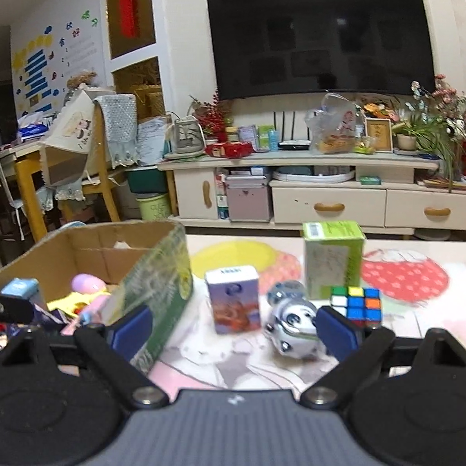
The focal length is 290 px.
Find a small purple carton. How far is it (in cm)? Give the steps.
Location: (235, 303)
Opposite edges: (209, 303), (259, 297)
Span in the image = √((259 − 209)² + (303 − 297)²) = 50 px
Real span ≈ 4.7 cm
Distance = focal length × real span ÷ span in the image = 290 × 4.7 ÷ 50 = 27.3 cm
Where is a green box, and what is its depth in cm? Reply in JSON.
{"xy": [333, 260], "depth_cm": 29.8}
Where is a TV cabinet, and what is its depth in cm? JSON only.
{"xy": [335, 198], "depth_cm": 117.1}
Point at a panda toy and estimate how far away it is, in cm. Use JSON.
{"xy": [292, 327], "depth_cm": 23.4}
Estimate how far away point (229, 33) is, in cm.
120.1
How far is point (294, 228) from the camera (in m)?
1.282
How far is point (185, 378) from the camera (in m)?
0.241
